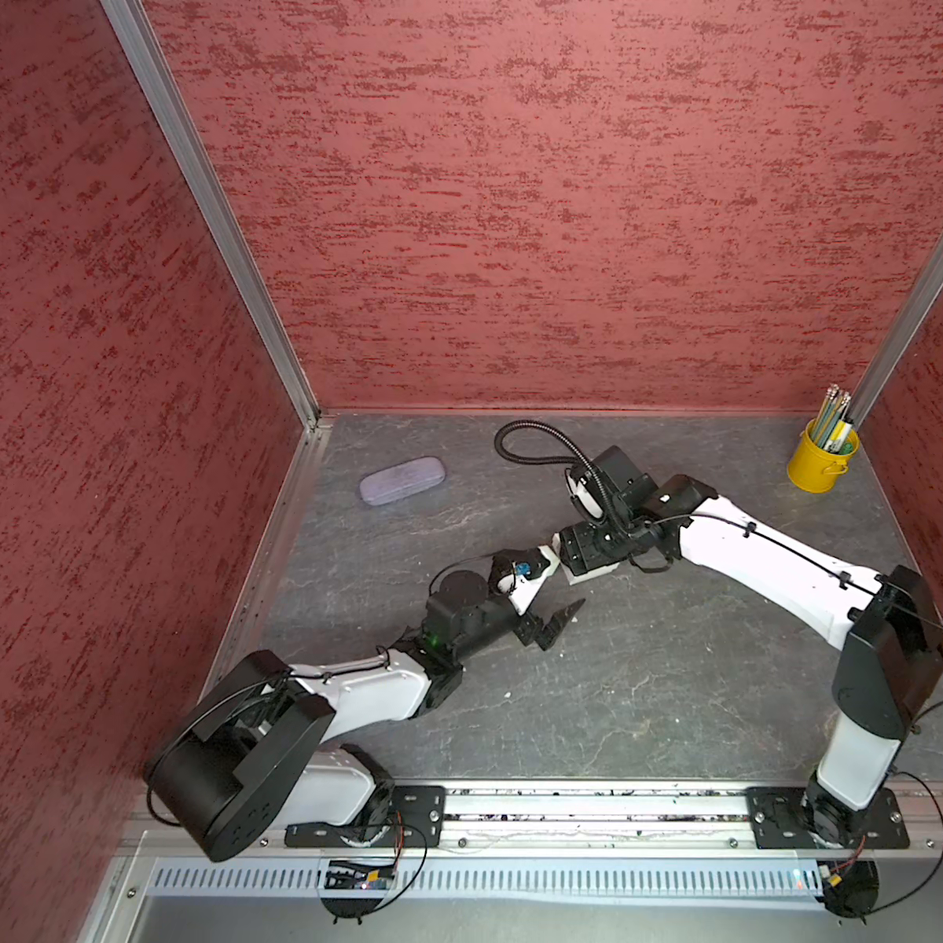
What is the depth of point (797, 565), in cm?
51.5
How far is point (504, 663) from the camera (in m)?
0.890
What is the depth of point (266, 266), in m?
1.000
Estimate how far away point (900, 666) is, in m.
0.463
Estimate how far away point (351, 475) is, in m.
1.127
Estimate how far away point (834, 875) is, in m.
0.733
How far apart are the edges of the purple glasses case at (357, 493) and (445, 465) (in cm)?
17.1
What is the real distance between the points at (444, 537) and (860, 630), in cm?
73.7
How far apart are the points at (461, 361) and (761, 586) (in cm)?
80.0
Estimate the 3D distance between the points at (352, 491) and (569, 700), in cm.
56.9
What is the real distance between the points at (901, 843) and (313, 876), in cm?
75.6
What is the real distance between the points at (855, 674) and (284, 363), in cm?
111.2
